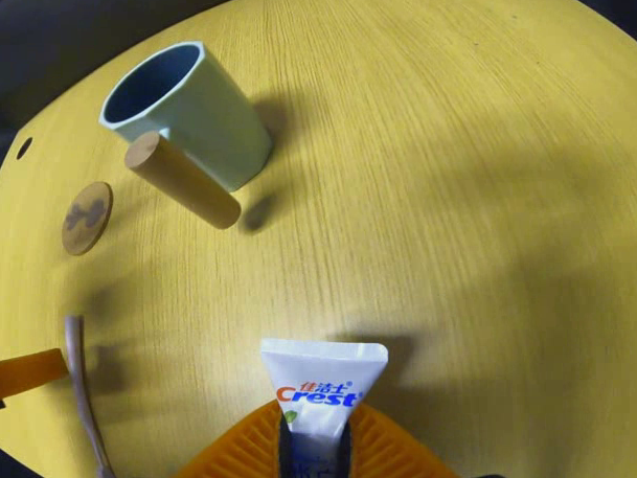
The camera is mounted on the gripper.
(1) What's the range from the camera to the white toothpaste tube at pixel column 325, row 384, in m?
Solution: 0.110 m
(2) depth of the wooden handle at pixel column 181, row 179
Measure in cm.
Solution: 15.1 cm
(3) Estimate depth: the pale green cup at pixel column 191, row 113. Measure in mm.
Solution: 162 mm
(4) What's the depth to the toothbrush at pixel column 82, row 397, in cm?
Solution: 20.7 cm
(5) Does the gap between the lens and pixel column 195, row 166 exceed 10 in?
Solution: no
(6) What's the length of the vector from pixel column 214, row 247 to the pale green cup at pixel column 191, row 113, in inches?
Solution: 4.1 in
